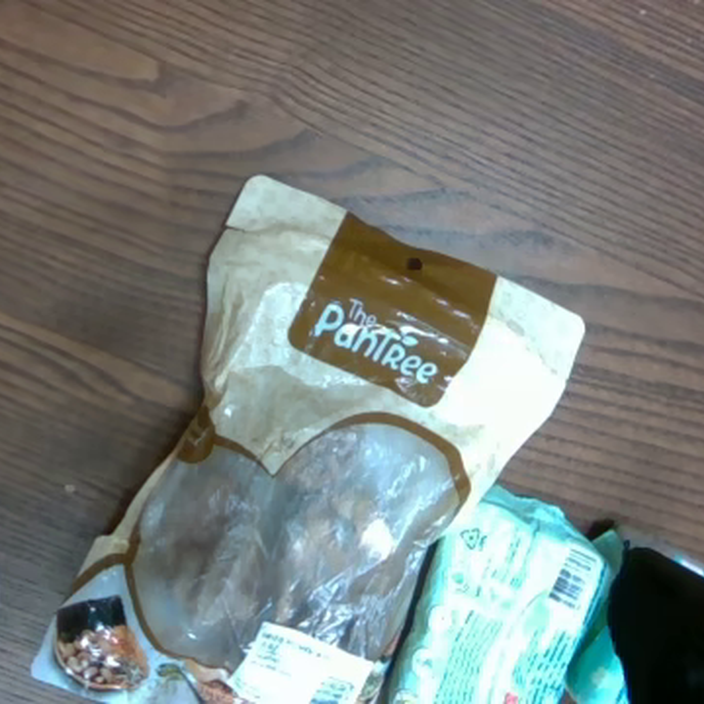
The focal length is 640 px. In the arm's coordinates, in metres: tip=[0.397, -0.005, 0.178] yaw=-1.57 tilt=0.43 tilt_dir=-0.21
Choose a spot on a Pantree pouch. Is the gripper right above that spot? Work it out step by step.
Pantree pouch: at (390, 360)
Spot straight below the gripper: (254, 428)
Error right in the image ≈ 0.054 m
Error up in the image ≈ 0.025 m
Image right, in the arm's axes = (cos(yaw), sin(yaw)) = (cos(-1.57), sin(-1.57)) = (0.001, -1.000)
Image up, in the arm's axes = (-sin(yaw), cos(yaw)) = (1.000, 0.001)
Move = error right · image right + error up · image up = 0.054 · (0.001, -1.000) + 0.025 · (1.000, 0.001) = (0.025, -0.054) m
Goal = tip + move = (0.397, -0.005) + (0.025, -0.054) = (0.422, -0.059) m
Distance to move = √(0.025² + (-0.054)²) = 0.060 m
Lined up (within 0.02 m)? 0.060 ≥ 0.02, so no
